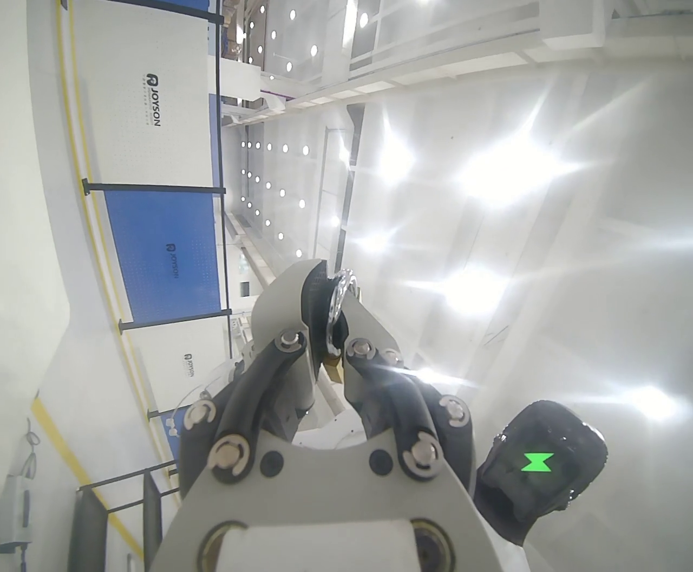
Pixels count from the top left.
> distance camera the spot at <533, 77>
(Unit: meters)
4.376
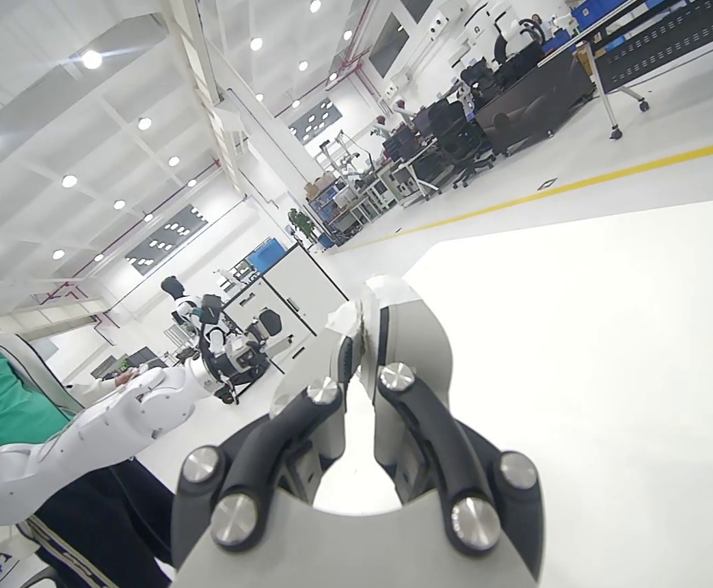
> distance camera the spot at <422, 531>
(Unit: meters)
0.067
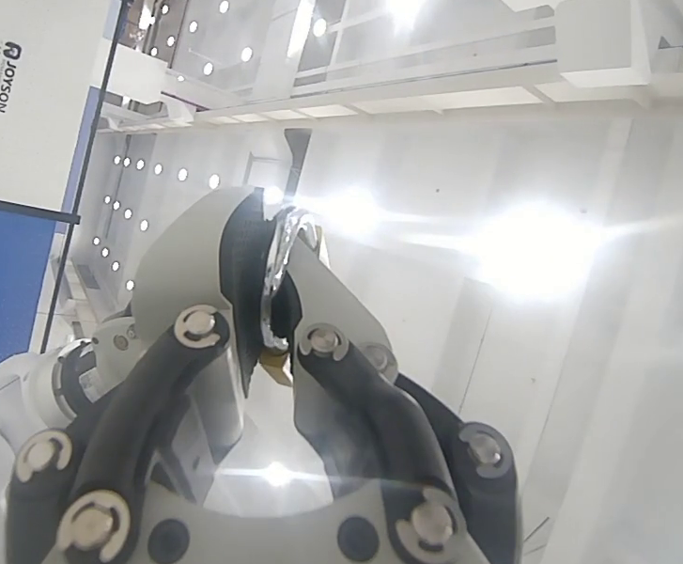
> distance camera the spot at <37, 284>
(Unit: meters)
2.695
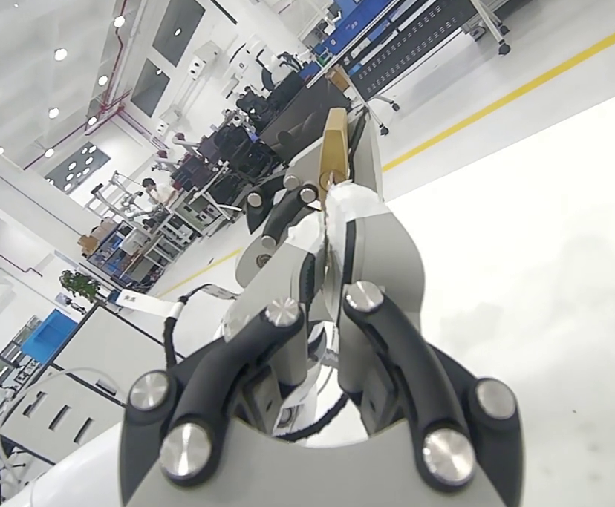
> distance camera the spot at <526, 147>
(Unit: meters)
0.440
